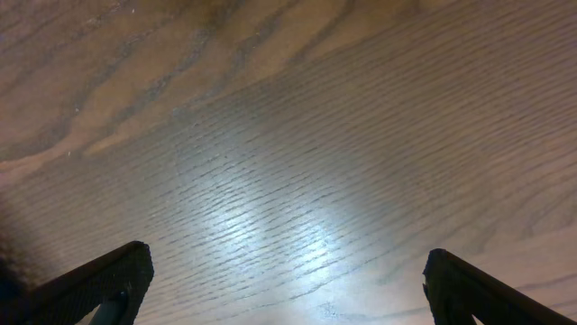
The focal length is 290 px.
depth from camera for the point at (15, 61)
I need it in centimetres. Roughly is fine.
Around 17 cm

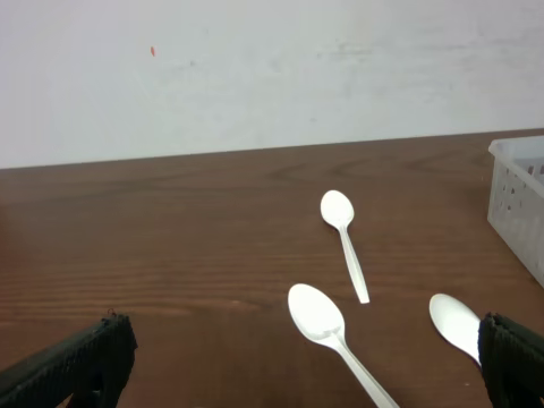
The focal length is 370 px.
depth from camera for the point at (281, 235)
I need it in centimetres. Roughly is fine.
Around 41 cm

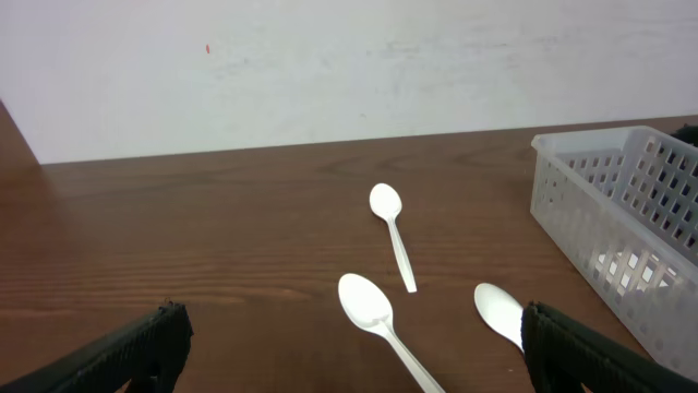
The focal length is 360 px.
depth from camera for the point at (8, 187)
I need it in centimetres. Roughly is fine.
Around 56 cm

